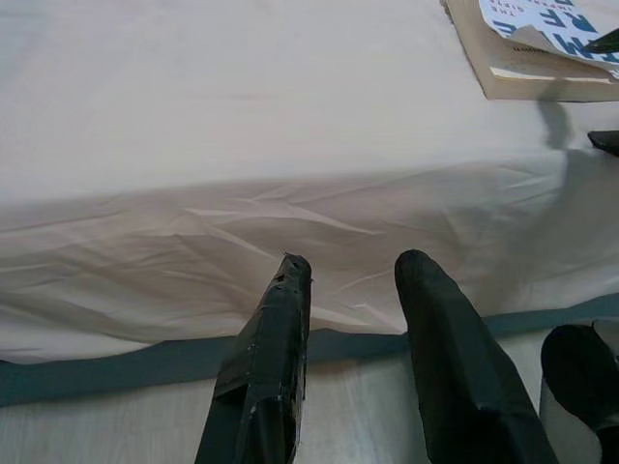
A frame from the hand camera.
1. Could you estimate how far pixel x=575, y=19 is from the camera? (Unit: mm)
387mm
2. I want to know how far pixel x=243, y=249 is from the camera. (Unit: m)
0.298m
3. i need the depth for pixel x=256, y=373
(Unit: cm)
6.3cm
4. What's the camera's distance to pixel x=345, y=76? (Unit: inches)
13.4in
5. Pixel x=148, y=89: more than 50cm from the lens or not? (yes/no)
no
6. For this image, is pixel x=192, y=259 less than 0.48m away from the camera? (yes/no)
yes
